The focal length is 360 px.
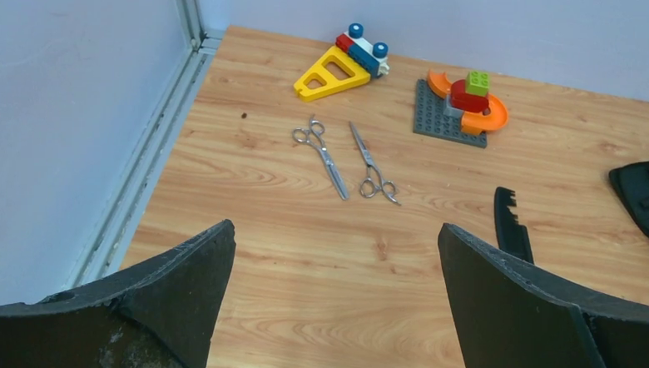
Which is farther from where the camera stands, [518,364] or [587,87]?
[587,87]

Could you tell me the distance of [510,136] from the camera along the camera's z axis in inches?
24.45

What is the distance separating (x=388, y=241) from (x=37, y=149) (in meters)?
0.42

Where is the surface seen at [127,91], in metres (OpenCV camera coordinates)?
(-0.289, -0.137, 0.540)

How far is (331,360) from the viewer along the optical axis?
0.41 meters

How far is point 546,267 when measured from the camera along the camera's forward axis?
19.38 inches

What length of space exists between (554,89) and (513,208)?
1.080ft

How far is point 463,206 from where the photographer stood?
53.4cm

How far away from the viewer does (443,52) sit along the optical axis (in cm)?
69.5

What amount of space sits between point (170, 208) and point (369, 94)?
1.242 ft

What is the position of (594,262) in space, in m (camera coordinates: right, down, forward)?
(0.395, 0.115, 0.503)

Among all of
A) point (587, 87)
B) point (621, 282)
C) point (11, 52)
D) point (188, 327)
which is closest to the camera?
point (188, 327)

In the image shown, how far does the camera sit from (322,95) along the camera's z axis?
62.1cm

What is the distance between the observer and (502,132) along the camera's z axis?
62.6 centimetres

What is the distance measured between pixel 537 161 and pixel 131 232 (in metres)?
0.64

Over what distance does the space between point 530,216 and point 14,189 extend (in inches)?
25.69

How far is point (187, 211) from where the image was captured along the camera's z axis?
1.611 feet

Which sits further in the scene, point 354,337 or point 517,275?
point 354,337

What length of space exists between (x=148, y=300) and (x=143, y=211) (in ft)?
1.48

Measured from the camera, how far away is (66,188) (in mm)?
450

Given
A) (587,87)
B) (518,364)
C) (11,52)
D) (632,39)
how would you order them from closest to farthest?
(518,364) → (11,52) → (632,39) → (587,87)

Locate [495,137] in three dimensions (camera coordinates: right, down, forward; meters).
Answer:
(0.300, -0.081, 0.618)

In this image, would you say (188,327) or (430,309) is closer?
(188,327)
